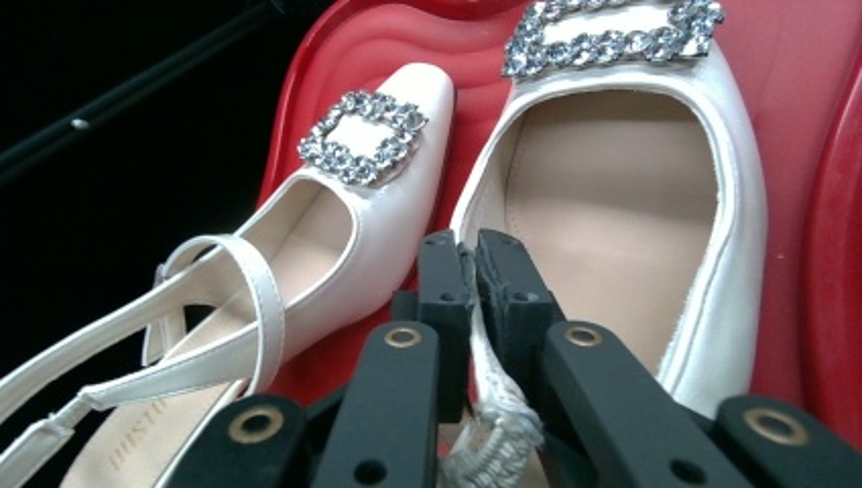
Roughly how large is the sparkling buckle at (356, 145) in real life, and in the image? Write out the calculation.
Real size ~ 4.0 cm
Edge pixels: (339, 180), (382, 94)
Size in pixels = sqrt((382 - 339)**2 + (180 - 94)**2) = 96 px
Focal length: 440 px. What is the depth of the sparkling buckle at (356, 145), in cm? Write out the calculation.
Depth = focal length * real size / size in pixels = 440 * 4.0 / 96 = 18.3 cm
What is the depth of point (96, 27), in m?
0.813
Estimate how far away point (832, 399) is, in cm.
11.0
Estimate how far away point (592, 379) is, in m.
0.061
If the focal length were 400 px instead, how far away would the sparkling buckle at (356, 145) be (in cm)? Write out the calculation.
Depth = focal length * real size / size in pixels = 400 * 4.0 / 96 = 16.7 cm
